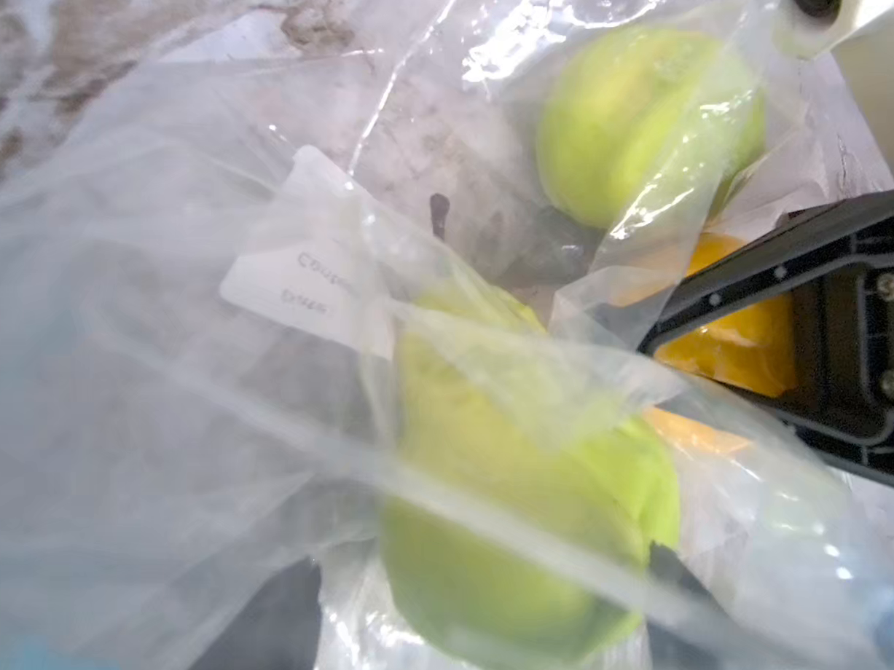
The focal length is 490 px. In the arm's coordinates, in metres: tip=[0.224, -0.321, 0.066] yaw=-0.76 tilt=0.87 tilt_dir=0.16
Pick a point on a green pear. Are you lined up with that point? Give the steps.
Green pear: pixel (638, 135)
Spot straight below the gripper: (371, 519)
Error right in the image ≈ 0.055 m
Error up in the image ≈ 0.102 m
Image right, in the arm's axes = (cos(yaw), sin(yaw)) = (cos(-0.76), sin(-0.76)) = (0.725, -0.689)
Image up, in the arm's axes = (-sin(yaw), cos(yaw)) = (0.689, 0.725)
Move = error right × image right + error up × image up = 0.055 × (0.725, -0.689) + 0.102 × (0.689, 0.725) = (0.110, 0.036) m
New position = tip + move = (0.224, -0.321) + (0.110, 0.036) = (0.334, -0.285) m
Distance to move = √(0.110² + 0.036²) = 0.116 m
Lined up (within 0.02 m)? 0.116 ≥ 0.02, so no
